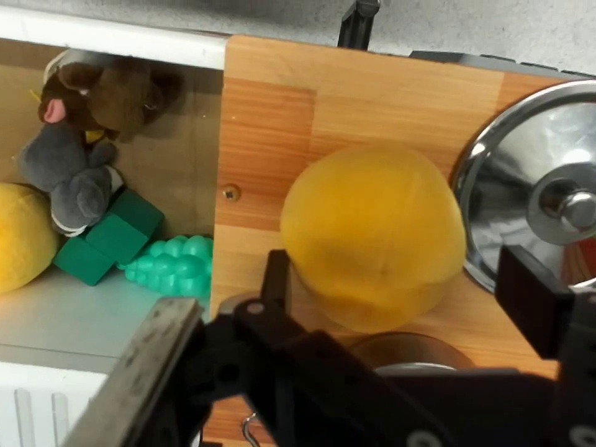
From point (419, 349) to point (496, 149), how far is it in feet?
0.297

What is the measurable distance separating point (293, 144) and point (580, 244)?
0.124 metres

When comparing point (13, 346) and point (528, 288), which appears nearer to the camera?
point (528, 288)

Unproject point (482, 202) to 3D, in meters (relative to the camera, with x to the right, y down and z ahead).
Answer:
(0.074, -0.008, 0.179)

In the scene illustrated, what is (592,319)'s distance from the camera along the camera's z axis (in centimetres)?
10.4

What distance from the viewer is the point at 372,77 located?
0.173m

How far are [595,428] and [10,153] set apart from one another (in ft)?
1.097

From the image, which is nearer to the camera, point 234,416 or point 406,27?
point 234,416

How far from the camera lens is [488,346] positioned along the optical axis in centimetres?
21.2

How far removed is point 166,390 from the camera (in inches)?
3.50

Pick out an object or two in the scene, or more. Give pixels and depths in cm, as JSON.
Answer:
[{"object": "pot", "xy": [417, 347], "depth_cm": 19.8}, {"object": "yellow-orange rounded toy", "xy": [374, 218], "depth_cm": 14.1}]

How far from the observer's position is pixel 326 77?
0.175 meters

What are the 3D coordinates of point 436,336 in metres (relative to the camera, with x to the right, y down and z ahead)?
(0.065, 0.053, 0.212)

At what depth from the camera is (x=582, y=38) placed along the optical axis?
2.209 ft

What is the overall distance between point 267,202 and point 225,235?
2.5cm

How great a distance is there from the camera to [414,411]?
71 mm

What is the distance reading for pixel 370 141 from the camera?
0.182 meters

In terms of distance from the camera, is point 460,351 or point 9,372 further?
point 9,372
